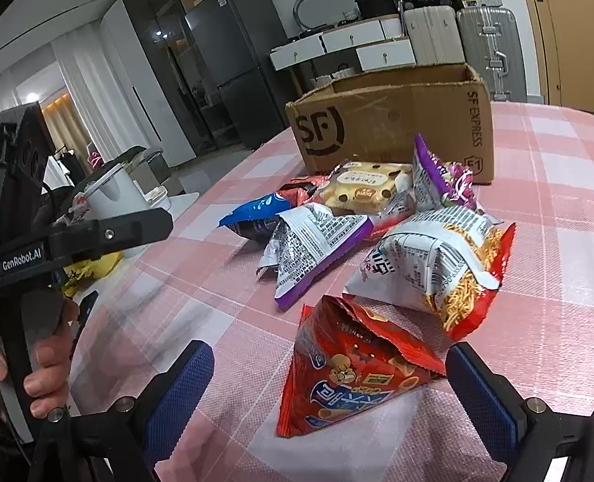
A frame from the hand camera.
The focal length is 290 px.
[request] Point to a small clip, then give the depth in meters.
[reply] I don't see a small clip.
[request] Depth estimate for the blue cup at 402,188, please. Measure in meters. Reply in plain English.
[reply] I can't answer that: there isn't a blue cup in the photo.
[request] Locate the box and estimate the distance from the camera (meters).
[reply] 391,122, 0.26 metres
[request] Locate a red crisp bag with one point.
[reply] 353,372
